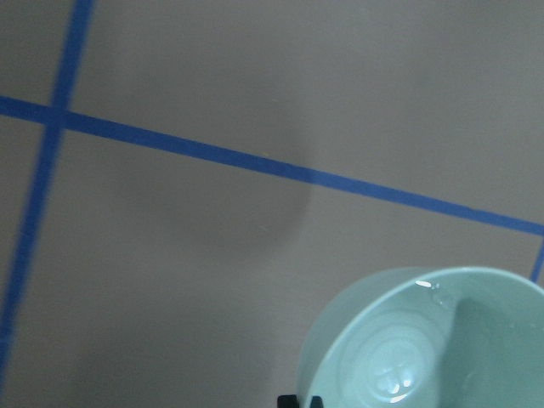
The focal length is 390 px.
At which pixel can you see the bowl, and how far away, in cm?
(408, 356), 18.6 cm

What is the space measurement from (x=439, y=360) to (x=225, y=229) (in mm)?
122

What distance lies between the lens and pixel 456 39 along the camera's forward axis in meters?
0.217

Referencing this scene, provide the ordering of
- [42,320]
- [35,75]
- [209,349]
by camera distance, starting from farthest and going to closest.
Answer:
[209,349]
[42,320]
[35,75]

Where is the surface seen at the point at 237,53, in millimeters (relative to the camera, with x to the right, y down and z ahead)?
(-17, -73, 190)

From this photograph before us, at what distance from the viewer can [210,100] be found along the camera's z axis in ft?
0.626

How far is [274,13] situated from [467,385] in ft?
0.654

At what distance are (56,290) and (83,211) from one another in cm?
4.1

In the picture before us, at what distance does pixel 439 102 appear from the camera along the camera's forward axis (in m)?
0.221

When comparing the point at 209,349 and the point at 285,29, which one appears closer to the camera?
the point at 285,29

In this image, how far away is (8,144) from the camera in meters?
0.172

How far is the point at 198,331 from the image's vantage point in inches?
8.34

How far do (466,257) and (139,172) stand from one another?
0.198m

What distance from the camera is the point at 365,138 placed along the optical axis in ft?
0.705

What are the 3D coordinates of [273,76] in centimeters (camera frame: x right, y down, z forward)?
(0.1, -6.4, 19.6)

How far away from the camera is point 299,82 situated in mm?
200

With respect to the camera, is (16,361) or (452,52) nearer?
(16,361)

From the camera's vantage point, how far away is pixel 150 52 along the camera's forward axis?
18.0cm
